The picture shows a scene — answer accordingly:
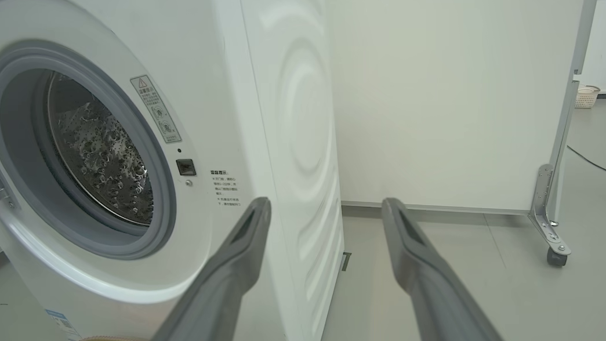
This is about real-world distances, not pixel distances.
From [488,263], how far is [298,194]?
0.635 metres

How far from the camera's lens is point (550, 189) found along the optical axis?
774 millimetres

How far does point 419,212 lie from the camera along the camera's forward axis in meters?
1.014

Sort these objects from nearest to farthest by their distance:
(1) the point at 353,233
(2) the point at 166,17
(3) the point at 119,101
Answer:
1. (2) the point at 166,17
2. (3) the point at 119,101
3. (1) the point at 353,233

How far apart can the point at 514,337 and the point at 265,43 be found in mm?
710

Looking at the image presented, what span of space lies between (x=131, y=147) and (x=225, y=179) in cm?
30.6

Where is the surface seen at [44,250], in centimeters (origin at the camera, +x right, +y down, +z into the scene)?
(-46.1, 14.2, 49.6)

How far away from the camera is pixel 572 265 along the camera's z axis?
27.20 inches

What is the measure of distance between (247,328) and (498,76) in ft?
2.605

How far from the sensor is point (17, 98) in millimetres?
420

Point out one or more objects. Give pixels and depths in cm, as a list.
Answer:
- caster [553,256]: 68.5 cm
- white partition [449,87]: 75.3 cm

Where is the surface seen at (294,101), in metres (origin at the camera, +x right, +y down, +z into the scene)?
(-0.014, -0.102, 0.435)

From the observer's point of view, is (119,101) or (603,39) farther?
(603,39)

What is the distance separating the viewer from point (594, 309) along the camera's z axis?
55.9 cm

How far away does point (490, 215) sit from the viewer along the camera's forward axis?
949 mm

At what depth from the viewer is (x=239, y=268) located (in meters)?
0.079

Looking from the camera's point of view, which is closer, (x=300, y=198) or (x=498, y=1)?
(x=300, y=198)

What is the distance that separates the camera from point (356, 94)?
837 millimetres
